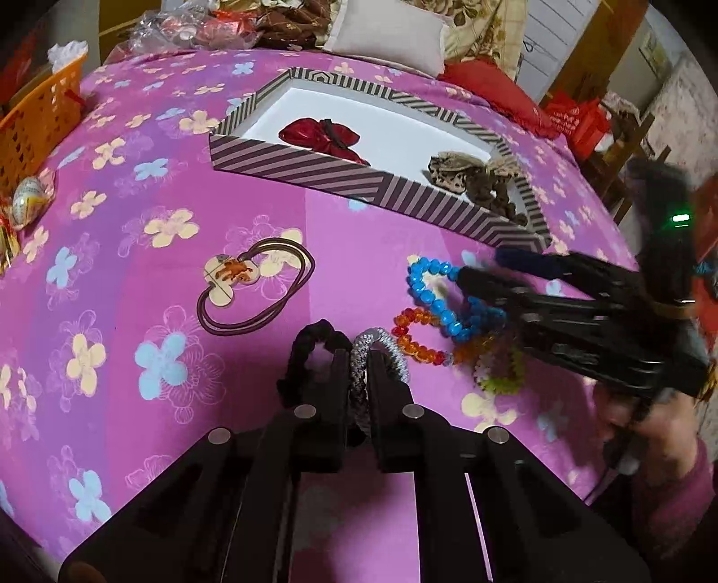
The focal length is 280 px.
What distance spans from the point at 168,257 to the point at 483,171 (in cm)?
30.5

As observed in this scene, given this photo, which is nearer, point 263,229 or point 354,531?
point 354,531

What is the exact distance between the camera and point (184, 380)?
0.412 ft

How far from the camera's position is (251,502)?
0.144ft

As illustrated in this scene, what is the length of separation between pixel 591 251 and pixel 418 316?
0.395 metres

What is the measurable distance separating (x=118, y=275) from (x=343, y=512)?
8.05 inches

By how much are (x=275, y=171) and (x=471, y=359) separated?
20.6 centimetres

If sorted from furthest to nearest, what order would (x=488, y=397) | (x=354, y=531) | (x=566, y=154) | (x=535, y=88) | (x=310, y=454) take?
(x=535, y=88) > (x=566, y=154) > (x=488, y=397) > (x=354, y=531) > (x=310, y=454)

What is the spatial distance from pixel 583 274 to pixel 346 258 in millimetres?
174

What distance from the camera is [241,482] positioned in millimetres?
62

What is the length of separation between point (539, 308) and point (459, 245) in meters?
0.121

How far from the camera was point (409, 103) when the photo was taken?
319 millimetres

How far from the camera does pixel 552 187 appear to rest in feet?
1.328

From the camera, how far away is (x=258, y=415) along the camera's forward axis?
12.9 centimetres

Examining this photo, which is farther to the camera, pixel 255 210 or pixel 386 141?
pixel 386 141

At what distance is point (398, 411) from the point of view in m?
0.081

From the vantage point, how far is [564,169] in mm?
523

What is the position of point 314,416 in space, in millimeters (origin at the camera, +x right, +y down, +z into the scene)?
(-12, 36, 76)

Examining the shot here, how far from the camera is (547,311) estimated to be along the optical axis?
0.117 metres

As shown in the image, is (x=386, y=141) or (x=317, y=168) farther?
(x=386, y=141)

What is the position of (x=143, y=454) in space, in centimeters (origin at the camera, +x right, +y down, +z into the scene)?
(-11.5, 8.7, 9.7)

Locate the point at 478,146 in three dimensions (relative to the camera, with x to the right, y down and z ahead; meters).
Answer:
(0.191, -0.228, 0.354)

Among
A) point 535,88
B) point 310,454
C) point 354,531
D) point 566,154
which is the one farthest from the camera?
point 535,88
